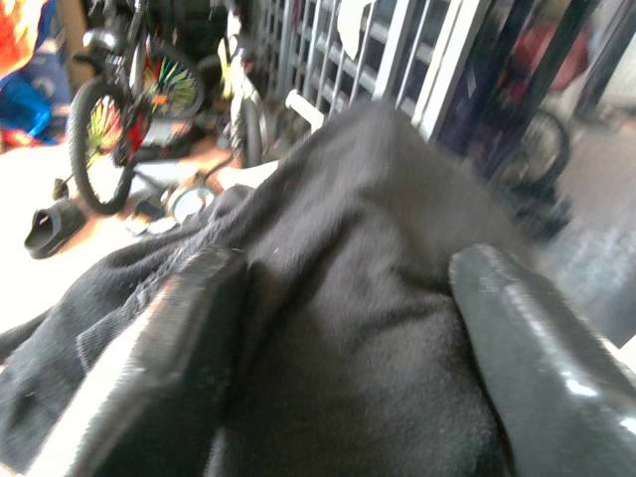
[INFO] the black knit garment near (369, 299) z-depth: 92 mm
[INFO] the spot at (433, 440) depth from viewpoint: 71 mm
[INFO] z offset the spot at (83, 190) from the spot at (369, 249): 1011 mm
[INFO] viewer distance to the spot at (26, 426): 102 mm
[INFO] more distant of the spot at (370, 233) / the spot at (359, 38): The spot at (359, 38)
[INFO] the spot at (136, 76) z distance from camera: 1296 mm
